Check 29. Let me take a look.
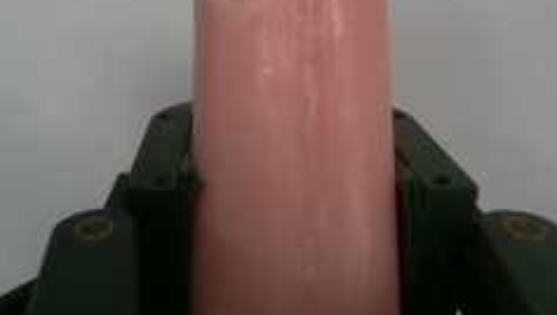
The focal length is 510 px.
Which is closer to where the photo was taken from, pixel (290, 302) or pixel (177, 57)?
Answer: The closer one is pixel (290, 302).
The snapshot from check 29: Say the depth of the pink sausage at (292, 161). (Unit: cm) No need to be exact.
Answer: I'd say 7cm.
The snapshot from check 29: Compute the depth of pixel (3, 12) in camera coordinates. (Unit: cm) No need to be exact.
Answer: Approximately 15cm.
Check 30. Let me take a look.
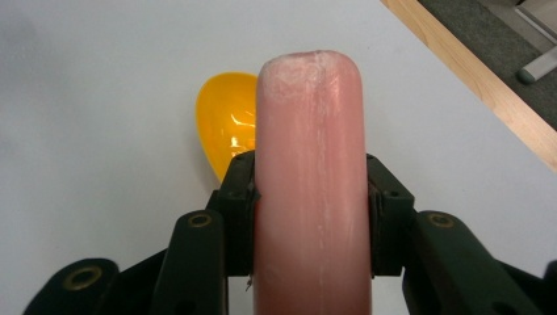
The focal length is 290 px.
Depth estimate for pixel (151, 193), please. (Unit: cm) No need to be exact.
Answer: It's about 22cm away.
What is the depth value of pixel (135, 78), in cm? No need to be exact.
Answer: It's about 26cm away.
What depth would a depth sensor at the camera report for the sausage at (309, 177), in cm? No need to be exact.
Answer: The sausage at (309, 177) sits about 7cm away.
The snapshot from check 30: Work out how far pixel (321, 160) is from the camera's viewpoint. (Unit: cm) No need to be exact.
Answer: About 7cm from the camera.
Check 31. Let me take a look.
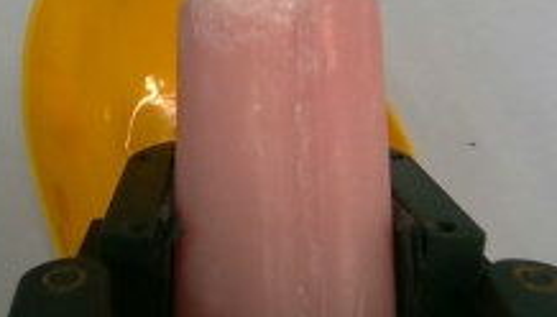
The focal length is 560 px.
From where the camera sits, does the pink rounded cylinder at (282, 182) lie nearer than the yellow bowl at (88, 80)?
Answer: Yep.
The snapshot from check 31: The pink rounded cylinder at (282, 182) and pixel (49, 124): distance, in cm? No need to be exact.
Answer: Approximately 6cm.
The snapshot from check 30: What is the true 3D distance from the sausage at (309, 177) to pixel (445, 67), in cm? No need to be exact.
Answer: It comes to 28cm.
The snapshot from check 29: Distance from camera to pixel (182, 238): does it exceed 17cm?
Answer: Nope.
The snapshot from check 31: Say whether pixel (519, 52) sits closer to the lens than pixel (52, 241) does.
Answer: Nope.
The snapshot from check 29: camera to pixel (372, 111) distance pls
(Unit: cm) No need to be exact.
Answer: 8cm from the camera.
